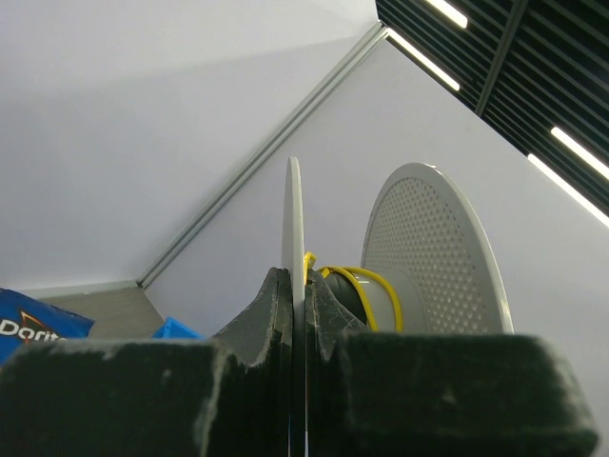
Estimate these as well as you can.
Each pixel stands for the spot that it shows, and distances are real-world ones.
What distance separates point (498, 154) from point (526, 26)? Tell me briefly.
About 79.4 in apart.
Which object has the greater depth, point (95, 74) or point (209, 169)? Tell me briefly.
I'd go with point (209, 169).
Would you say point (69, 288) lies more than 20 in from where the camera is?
Yes.
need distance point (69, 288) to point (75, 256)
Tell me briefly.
4.1 in or so.
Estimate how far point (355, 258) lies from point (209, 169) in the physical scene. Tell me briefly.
Roughly 16.4 in.
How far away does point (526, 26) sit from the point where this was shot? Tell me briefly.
It's roughly 89.4 in from the lens.
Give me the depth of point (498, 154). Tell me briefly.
Depth: 33.1 in.
